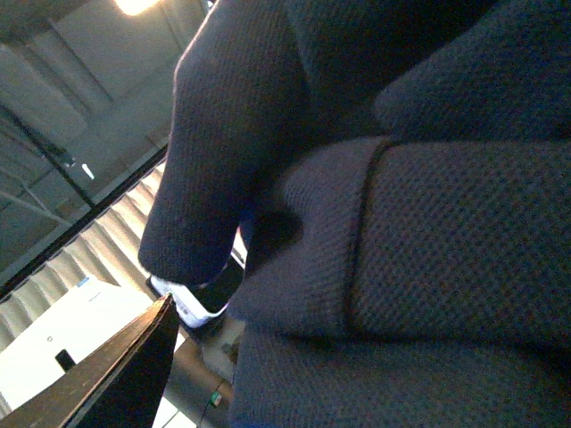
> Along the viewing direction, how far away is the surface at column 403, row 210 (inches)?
2.1 in
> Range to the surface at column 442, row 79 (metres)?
0.055 m
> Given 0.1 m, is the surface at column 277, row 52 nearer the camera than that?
yes
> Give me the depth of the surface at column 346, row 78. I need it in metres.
0.063 m
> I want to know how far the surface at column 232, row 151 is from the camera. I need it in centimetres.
6.6 cm
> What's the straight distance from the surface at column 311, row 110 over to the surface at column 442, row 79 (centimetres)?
2.3 cm
